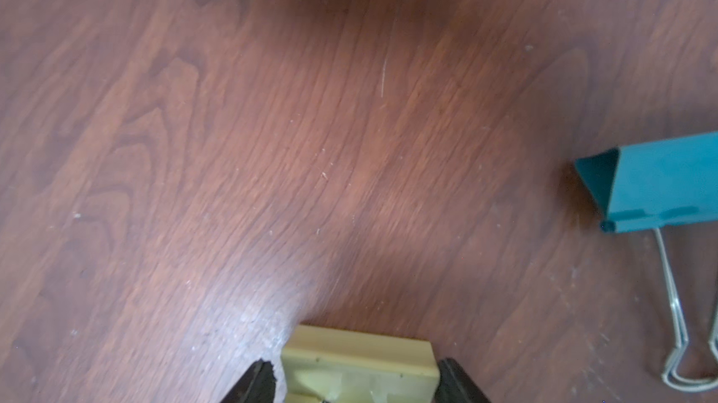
<question>Align with the teal clip at (x=673, y=186): left or right?</question>
<answer>right</answer>
<question>which way in the cam pic up or down so the jaws face the teal clip at (x=673, y=186)</question>
<answer>up</answer>
<question>how much further does the gripper need to advance to be level with the teal clip at (x=673, y=186)</question>
<answer>roughly 2.1 centimetres</answer>
